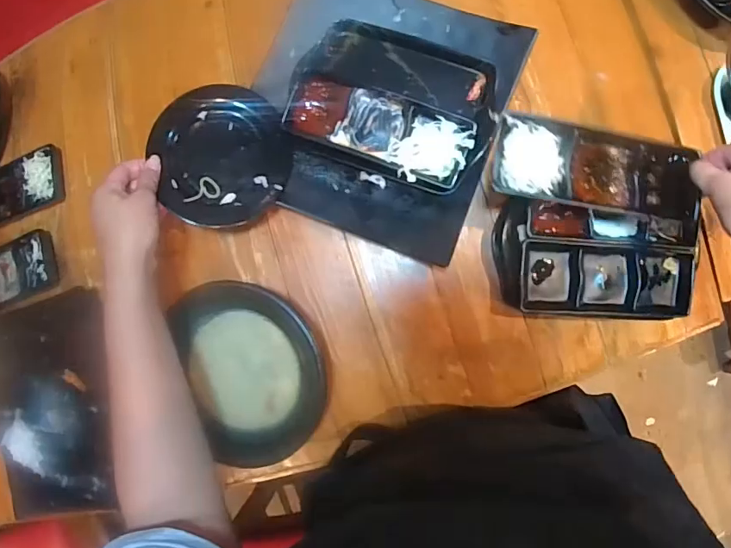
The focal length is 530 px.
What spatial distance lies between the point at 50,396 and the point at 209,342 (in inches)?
9.60

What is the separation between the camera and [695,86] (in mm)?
494

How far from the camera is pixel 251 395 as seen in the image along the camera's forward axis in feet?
1.559

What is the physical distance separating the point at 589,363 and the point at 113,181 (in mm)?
491

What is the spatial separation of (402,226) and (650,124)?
0.954 ft

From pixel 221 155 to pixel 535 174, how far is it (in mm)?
289

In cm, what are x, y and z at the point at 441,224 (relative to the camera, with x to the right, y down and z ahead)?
(7.0, -4.6, 47.9)

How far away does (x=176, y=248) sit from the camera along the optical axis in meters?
0.555

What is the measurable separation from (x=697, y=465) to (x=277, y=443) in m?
1.241

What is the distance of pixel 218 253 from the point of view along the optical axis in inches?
21.41

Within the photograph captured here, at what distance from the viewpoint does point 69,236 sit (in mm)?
556

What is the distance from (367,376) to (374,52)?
12.72 inches

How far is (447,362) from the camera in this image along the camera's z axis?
1.725ft

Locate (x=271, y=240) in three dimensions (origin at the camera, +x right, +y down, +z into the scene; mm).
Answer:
(-97, -33, 536)

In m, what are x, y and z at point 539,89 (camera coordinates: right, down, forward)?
(0.179, -0.197, 0.513)

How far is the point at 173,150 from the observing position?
46.9 centimetres

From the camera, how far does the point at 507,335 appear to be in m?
0.521

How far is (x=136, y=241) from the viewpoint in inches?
15.08
